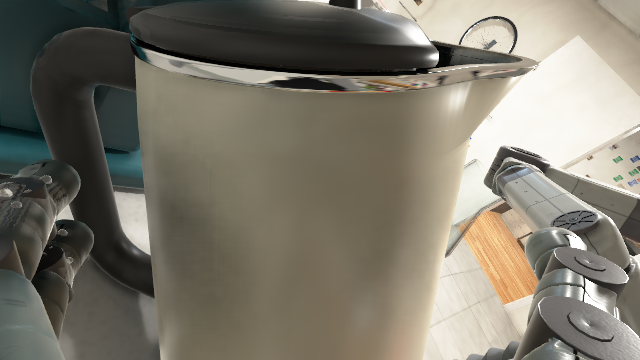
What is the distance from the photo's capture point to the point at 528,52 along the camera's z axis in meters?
3.661

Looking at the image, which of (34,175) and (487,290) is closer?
(34,175)

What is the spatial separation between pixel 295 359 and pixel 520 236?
23.226 ft

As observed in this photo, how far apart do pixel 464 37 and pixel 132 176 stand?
4.632 metres

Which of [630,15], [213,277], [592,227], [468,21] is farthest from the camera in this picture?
[468,21]

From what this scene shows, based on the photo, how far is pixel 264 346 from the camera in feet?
0.353

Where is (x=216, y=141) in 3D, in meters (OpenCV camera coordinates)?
(-0.026, -0.010, 0.082)

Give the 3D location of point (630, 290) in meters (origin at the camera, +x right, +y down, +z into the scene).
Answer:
(0.319, 0.113, 0.334)

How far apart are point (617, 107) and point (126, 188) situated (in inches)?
159.09

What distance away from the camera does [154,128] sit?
0.094 metres

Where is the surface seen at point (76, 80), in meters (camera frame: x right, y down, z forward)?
(-0.107, -0.044, 0.142)

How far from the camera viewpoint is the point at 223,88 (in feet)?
0.252

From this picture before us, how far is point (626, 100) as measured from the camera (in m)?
2.962

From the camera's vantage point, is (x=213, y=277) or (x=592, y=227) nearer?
(x=213, y=277)

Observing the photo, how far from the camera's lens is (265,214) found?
0.087m

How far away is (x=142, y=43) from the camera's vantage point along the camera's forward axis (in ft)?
0.297

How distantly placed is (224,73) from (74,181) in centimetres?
7.3

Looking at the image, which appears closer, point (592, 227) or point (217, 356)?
point (217, 356)

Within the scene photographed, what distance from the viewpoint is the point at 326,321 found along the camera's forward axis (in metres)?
0.104

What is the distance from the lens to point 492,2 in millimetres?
3994

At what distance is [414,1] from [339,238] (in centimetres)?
507.0

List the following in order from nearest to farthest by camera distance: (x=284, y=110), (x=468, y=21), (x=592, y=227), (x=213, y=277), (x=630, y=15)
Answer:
(x=284, y=110) → (x=213, y=277) → (x=592, y=227) → (x=630, y=15) → (x=468, y=21)

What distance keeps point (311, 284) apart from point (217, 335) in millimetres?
42
